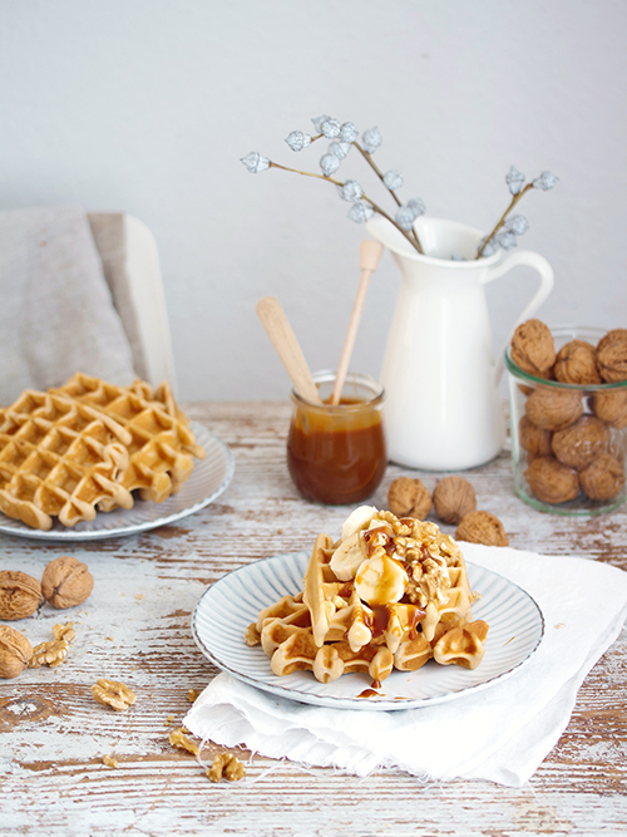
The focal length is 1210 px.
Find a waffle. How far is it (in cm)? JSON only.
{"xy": [374, 605], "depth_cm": 74.0}
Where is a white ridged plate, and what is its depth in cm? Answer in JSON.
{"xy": [345, 690], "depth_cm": 73.1}
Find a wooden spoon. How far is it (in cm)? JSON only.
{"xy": [358, 309], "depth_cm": 97.0}
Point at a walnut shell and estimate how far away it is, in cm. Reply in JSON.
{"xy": [533, 348], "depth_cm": 95.7}
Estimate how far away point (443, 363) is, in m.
1.018
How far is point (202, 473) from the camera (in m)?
1.018
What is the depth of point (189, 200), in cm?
131.4
